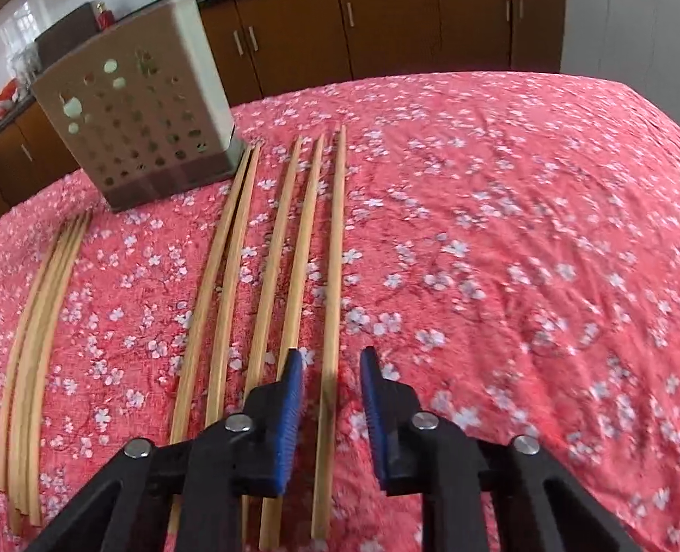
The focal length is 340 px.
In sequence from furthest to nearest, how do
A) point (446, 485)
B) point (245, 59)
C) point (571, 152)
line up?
point (245, 59)
point (571, 152)
point (446, 485)

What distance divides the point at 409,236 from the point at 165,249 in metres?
0.148

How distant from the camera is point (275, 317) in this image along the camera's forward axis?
0.502 feet

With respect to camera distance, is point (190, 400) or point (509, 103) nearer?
point (190, 400)

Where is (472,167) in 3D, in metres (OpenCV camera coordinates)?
(0.088, -0.071, 0.202)

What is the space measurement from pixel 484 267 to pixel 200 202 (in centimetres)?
18.6

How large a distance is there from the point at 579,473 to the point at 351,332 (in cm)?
11.6

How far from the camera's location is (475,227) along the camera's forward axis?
169mm

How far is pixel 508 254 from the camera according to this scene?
0.154 meters

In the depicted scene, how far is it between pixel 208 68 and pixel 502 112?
0.241 m

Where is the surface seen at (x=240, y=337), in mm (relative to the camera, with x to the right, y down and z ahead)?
(-46, 29, 149)

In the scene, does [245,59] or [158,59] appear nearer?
[158,59]

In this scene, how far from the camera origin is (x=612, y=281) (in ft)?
0.439

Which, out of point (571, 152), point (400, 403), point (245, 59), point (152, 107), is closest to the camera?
point (400, 403)

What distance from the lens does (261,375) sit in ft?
0.435

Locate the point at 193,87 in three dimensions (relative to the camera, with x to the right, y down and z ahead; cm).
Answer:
(-9.0, -11.7, 17.0)

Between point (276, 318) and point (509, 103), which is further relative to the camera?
point (509, 103)

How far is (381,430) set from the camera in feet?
0.253

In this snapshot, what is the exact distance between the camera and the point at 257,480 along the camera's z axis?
0.062 meters

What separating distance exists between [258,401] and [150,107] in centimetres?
19.5

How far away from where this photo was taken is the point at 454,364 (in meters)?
0.127

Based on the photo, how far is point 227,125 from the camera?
0.219 m

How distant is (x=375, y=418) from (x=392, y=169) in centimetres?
16.7
